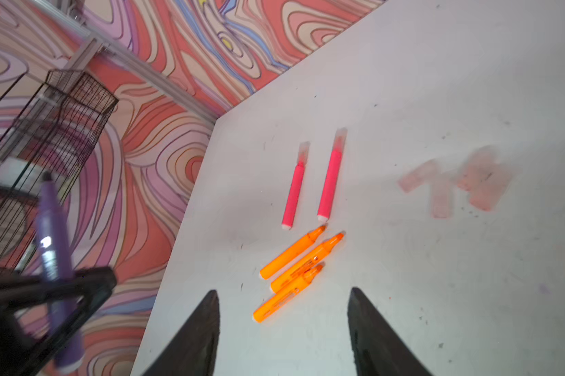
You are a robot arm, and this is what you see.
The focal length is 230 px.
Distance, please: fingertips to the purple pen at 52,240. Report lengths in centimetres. 15.5 cm
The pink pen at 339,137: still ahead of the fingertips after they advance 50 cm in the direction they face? nope
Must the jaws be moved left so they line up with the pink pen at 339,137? nope
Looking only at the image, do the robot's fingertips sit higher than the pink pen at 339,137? nope
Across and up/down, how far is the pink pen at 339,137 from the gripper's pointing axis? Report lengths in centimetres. right 9.5 cm, then down 2.8 cm
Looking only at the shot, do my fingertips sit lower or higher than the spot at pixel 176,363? higher
